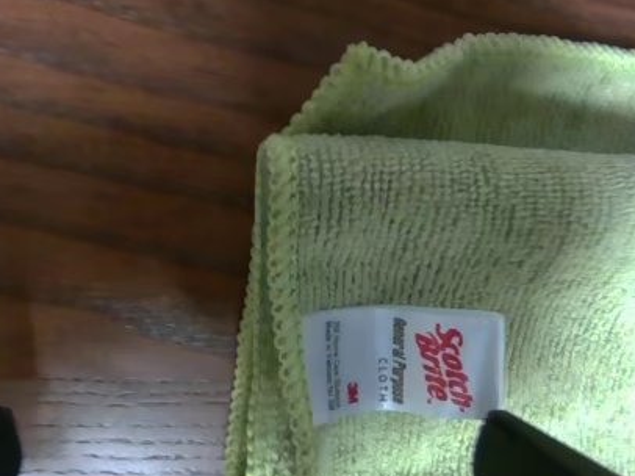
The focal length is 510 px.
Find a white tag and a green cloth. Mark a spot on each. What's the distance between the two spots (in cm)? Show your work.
White tag: at (399, 357), depth ≈ 9.9 cm
Green cloth: at (499, 176), depth ≈ 9.5 cm
Gap in the image plane ≈ 3.9 cm
Depth gap = 9.9 − 9.5 = 0.4 cm
Total distance = √(gap in the image plane² + depth gap²) = √(3.9² + 0.4²) = 3.9 cm
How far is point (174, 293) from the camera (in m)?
0.11
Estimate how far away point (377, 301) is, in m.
0.10
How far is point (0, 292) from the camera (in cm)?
10.6
